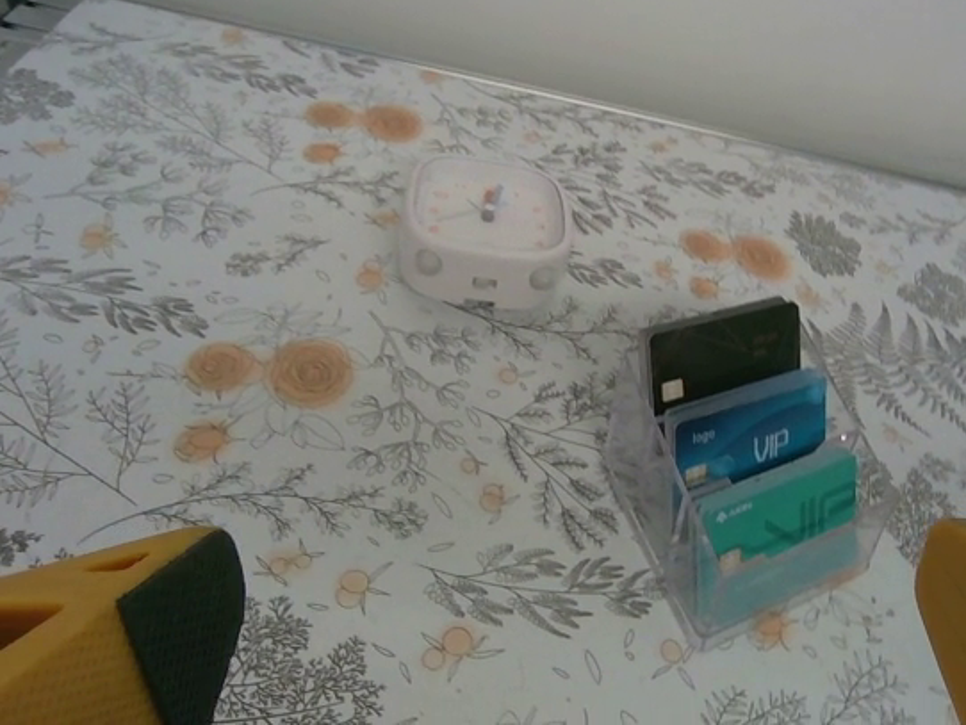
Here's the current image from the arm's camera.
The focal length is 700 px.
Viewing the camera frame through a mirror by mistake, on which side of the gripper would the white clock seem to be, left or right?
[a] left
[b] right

b

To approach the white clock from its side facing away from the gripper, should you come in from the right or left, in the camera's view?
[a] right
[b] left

b

